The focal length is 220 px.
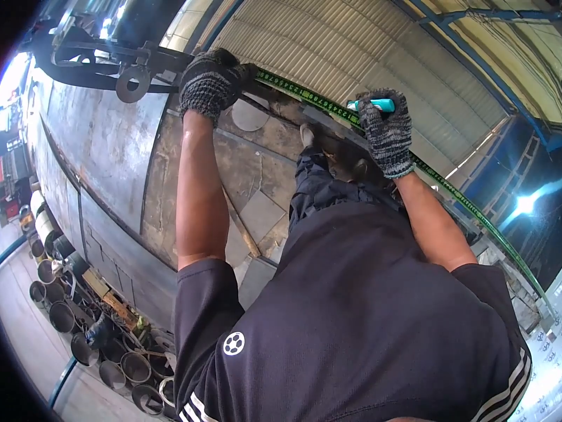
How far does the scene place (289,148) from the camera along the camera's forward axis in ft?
4.455

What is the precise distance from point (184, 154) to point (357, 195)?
470 mm

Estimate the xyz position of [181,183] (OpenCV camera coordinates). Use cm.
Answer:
(-15.6, -4.1, 30.6)

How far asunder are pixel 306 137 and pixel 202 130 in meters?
1.060

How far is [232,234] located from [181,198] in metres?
1.412

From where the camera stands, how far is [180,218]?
30.8 centimetres

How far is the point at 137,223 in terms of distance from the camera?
6.409 ft

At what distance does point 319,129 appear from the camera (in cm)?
126.0

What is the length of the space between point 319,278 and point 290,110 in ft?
4.133

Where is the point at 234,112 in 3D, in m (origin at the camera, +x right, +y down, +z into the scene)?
(-0.323, -0.646, 1.308)

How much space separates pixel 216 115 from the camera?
284 millimetres

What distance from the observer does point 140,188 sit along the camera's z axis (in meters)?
1.767

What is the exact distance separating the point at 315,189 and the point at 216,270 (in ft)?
1.406

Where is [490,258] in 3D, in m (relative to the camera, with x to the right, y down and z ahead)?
(1.940, 0.480, 1.264)

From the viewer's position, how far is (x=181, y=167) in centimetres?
30.1

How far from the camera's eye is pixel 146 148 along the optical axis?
158.3 centimetres

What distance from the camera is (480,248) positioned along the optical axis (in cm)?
123.1
